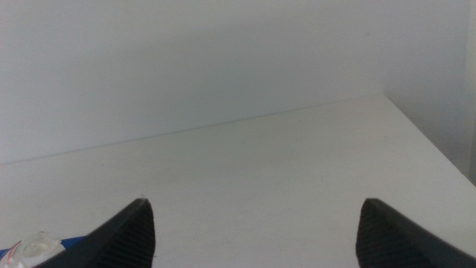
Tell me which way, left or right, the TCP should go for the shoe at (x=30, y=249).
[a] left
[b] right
a
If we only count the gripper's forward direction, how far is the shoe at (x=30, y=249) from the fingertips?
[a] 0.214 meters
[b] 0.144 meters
a
